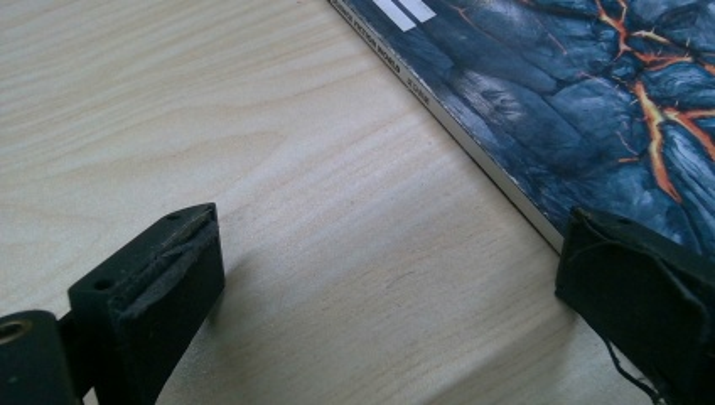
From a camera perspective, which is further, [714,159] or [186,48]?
[186,48]

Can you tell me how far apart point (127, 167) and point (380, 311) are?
0.301ft

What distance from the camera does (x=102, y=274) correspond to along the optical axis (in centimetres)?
6.1

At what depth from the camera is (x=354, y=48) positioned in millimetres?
138

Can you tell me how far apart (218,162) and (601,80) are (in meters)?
0.13

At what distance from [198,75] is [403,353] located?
118 mm

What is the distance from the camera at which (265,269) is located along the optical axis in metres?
0.10

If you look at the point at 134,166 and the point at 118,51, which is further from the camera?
the point at 118,51

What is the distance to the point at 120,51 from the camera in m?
0.14

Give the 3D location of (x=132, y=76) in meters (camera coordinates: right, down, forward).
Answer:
(-0.084, -0.047, 0.135)

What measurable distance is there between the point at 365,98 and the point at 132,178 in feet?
0.26

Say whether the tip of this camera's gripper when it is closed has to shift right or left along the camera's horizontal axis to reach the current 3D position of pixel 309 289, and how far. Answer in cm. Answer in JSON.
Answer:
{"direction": "left", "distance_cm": 2.3}

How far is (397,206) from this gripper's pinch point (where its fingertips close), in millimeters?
8

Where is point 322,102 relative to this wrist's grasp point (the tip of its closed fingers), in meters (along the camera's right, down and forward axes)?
(-0.022, -0.042, 0.013)

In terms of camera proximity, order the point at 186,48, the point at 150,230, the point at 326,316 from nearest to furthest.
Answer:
the point at 150,230
the point at 326,316
the point at 186,48

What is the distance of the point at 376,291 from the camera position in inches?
3.87

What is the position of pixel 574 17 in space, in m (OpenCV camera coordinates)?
(0.079, -0.068, 0.133)

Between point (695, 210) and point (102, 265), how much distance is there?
14.2 cm

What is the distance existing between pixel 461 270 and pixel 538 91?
66 millimetres

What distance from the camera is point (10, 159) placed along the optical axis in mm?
120

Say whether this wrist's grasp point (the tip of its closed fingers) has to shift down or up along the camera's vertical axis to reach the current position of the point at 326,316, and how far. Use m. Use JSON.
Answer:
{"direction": "down", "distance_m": 0.022}

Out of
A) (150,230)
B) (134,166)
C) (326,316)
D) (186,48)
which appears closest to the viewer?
(150,230)

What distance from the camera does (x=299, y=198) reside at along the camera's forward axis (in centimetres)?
11.1

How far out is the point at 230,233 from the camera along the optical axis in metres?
0.11

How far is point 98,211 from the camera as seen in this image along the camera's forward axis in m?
0.11

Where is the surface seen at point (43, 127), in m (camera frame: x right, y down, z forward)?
(-0.109, -0.026, 0.125)
